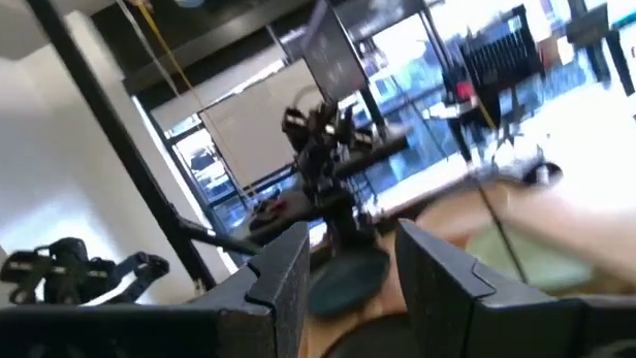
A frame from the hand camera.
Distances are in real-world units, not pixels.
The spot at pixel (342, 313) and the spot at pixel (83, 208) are 293.2 centimeters apart.
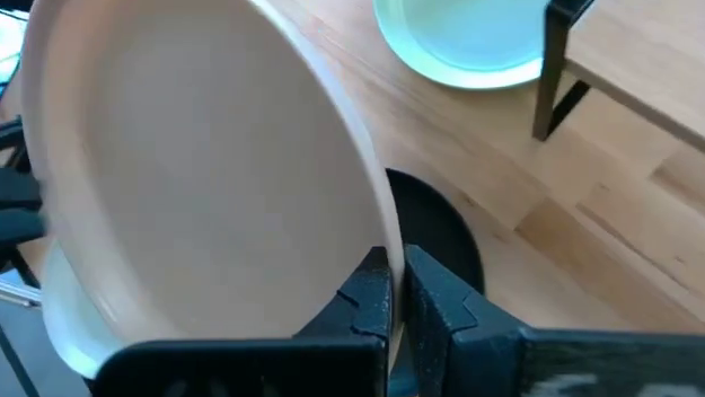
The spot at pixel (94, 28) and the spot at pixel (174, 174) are 6.6 centimeters apart.
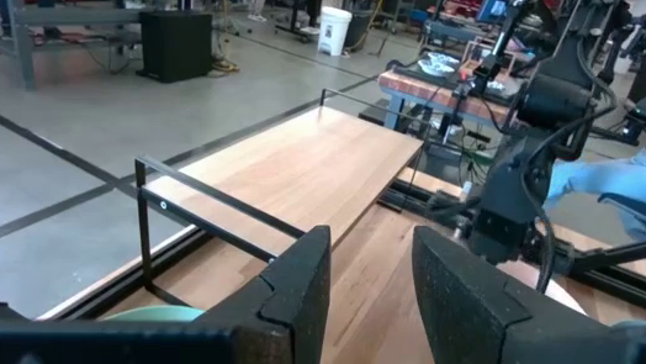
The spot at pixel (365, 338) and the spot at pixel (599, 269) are 46.8 centimeters apart.
